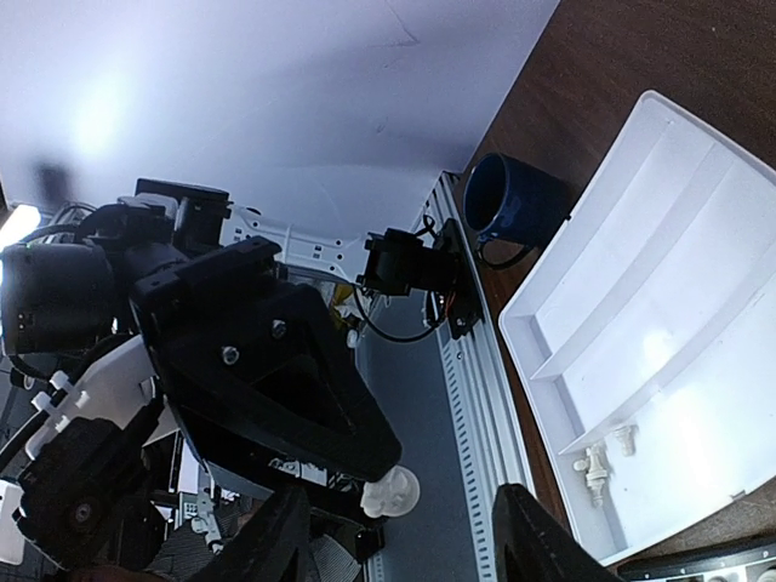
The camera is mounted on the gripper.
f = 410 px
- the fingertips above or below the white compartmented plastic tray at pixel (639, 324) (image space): below
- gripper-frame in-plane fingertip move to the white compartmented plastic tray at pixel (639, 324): 7.7 inches to the right; 2.2 inches down
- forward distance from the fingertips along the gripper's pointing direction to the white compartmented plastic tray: 7.6 inches
